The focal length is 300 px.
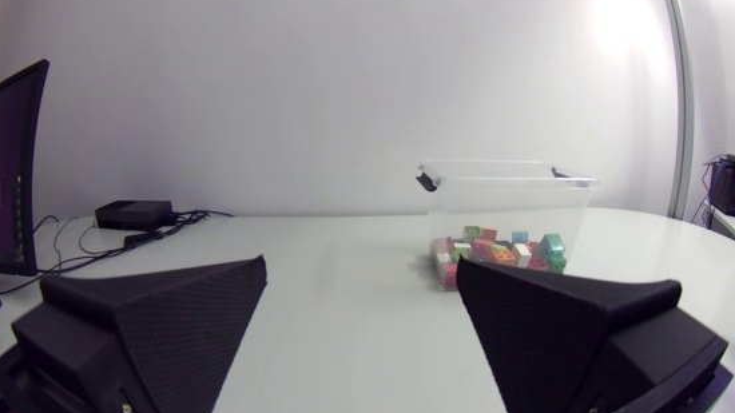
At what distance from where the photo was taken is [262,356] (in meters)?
0.30

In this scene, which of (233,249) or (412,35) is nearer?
(233,249)

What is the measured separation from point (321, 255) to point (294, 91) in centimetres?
42.9

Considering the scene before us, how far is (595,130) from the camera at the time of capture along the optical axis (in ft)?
2.57

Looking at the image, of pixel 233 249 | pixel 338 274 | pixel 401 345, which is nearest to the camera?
pixel 401 345

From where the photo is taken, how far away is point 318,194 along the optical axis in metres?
0.80

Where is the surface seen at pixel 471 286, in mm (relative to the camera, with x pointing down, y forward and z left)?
(28, 97, -35)

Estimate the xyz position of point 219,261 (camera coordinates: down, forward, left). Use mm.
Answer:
(109, 527, 282)

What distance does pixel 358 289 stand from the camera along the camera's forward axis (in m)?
0.45

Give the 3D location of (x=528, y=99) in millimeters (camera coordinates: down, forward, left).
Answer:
(-302, 751, -470)

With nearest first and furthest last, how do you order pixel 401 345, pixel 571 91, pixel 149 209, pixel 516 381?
pixel 516 381, pixel 401 345, pixel 149 209, pixel 571 91

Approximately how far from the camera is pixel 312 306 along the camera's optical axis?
40.7 centimetres

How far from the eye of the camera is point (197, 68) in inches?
26.87

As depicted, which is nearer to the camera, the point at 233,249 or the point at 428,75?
the point at 233,249

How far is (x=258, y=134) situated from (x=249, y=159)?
74mm

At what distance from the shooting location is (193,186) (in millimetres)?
776

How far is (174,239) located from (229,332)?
681mm

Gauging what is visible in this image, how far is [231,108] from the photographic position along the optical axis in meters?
0.72

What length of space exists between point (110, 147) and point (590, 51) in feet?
5.36

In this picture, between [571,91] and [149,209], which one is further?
[571,91]

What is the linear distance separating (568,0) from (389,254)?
0.98 m

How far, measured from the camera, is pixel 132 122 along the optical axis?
707 mm

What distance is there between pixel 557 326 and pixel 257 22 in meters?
0.86
